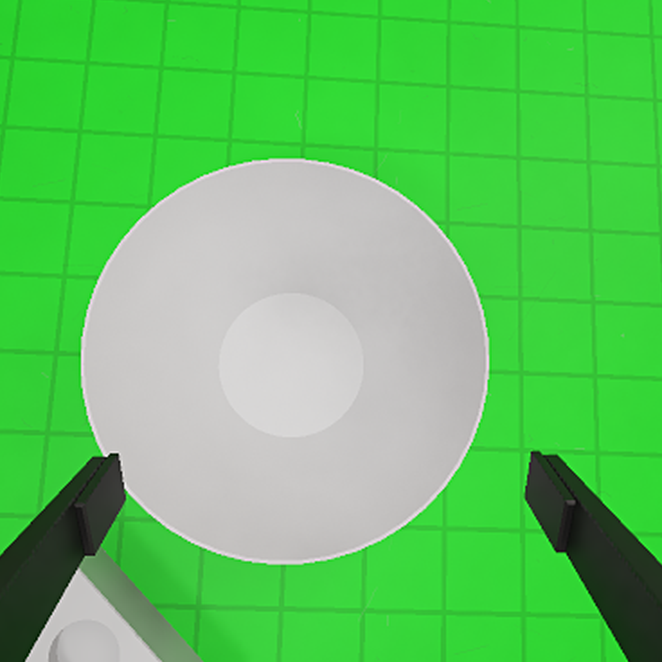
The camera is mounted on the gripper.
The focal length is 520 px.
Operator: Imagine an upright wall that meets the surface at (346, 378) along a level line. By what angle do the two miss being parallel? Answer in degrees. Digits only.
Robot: 90
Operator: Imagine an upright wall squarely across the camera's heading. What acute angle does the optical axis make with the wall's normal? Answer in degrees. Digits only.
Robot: 81
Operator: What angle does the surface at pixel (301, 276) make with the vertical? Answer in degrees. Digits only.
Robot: 39
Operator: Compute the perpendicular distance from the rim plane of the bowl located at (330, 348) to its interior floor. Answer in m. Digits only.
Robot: 0.046
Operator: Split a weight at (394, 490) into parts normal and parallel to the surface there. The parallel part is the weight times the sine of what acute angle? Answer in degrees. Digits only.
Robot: 56
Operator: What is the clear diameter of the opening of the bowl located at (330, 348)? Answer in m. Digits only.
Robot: 0.124
